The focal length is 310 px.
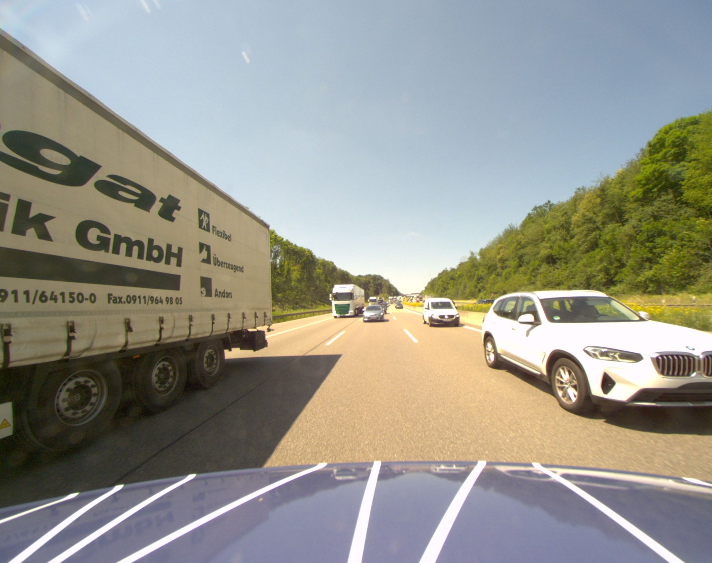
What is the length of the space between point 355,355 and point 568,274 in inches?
2322

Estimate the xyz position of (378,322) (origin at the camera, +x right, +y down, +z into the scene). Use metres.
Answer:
(1.91, 3.51, 25.52)

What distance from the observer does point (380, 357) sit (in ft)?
30.1

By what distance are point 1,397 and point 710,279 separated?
45.6 meters

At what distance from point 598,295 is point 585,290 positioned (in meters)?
3.82

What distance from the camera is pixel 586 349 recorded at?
14.3ft

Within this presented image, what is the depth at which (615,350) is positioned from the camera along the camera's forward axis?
14.1 feet

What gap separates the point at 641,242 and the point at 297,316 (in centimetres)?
4606

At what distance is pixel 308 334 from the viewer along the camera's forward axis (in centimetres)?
1740

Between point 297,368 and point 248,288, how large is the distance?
2.44 meters

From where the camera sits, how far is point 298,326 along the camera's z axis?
24.0 metres

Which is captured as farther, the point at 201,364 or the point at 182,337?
the point at 201,364

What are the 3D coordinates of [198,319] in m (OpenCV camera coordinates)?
(-2.80, 0.72, 5.71)

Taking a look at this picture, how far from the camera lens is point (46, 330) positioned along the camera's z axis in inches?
125

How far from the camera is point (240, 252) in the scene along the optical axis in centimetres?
746

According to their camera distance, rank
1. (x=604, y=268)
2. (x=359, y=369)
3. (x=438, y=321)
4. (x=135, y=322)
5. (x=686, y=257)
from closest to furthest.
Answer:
(x=135, y=322) → (x=359, y=369) → (x=438, y=321) → (x=686, y=257) → (x=604, y=268)

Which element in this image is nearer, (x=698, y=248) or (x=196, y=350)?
(x=196, y=350)

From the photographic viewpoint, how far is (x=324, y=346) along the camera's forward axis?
39.7 feet

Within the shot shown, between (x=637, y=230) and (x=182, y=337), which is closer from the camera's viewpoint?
(x=182, y=337)

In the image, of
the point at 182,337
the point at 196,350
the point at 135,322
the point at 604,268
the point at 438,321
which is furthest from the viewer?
the point at 604,268

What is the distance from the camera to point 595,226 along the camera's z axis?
51.9 meters

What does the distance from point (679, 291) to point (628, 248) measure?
11.1 meters

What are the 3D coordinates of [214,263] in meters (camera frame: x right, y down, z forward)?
(-2.77, -0.32, 6.36)
